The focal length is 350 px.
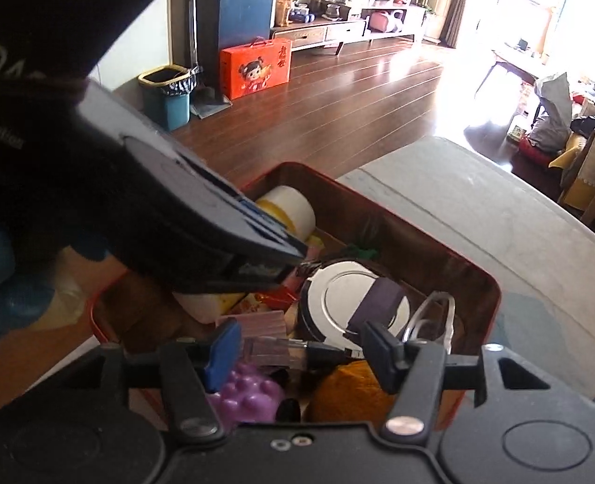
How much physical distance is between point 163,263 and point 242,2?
211.8cm

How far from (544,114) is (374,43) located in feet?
6.71

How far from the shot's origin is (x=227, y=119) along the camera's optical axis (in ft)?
6.02

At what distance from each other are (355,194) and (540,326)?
0.687 feet

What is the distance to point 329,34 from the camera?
2.44 metres

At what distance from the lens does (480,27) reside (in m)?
3.65

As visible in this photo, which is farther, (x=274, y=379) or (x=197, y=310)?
(x=197, y=310)

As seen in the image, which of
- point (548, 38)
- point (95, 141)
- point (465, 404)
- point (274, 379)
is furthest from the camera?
point (548, 38)

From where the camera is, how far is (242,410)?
0.477 ft

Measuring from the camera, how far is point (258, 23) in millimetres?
1850

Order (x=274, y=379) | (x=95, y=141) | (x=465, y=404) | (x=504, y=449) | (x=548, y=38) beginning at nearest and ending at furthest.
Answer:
(x=504, y=449) < (x=95, y=141) < (x=274, y=379) < (x=465, y=404) < (x=548, y=38)

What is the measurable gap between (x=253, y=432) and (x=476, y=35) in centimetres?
528.2

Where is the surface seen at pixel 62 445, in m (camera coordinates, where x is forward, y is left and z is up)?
(0.043, 0.042, -0.035)

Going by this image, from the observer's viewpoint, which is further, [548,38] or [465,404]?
[548,38]

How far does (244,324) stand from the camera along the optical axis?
0.644 feet

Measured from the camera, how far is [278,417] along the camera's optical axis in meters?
0.15

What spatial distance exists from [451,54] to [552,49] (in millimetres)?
1392

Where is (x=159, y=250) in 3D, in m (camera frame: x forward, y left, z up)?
(0.077, 0.032, -0.002)

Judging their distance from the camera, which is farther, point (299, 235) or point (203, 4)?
point (203, 4)

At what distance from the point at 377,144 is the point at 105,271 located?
147.6cm

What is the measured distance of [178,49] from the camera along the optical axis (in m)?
1.73

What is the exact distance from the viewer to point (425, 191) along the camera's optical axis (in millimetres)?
360

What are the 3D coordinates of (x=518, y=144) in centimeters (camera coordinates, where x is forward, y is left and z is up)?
(205.2, -156.0, 69.6)
